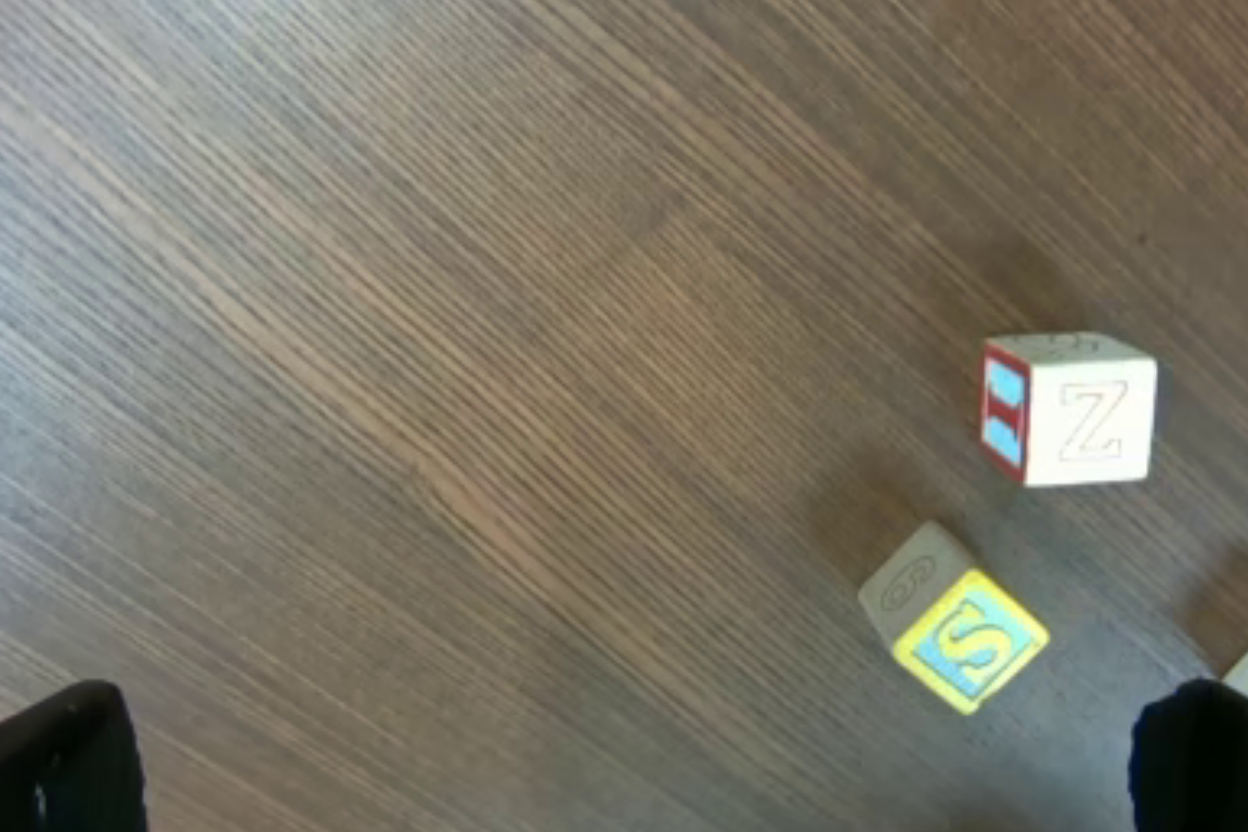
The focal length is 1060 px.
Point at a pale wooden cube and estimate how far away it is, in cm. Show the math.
Location: (1067, 407)
Edges: (983, 409), (1152, 409)
Size in pixels = 1152 - 983 = 169 px
True size ≈ 3.8 cm
Distance from the camera = focal length · true size / size in pixels = 1060 · 3.8 / 169 = 23.8 cm
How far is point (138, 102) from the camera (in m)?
0.239
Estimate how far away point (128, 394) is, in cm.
25.5
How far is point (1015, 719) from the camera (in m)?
0.297
